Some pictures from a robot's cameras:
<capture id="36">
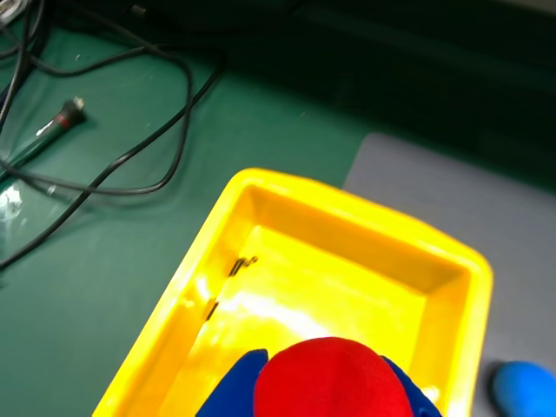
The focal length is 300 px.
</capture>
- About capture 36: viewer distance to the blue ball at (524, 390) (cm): 14.6
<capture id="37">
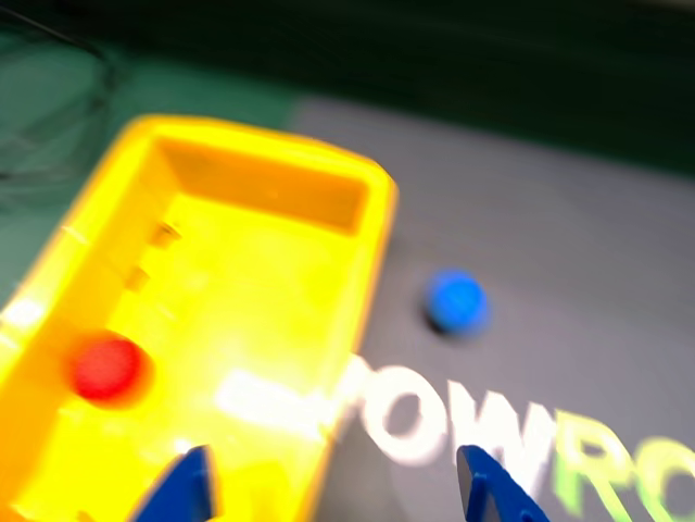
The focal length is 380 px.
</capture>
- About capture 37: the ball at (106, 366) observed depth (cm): 18.5
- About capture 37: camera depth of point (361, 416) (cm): 19.2
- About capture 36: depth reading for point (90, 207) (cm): 21.6
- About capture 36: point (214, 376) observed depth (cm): 16.9
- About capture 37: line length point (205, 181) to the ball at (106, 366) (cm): 11.1
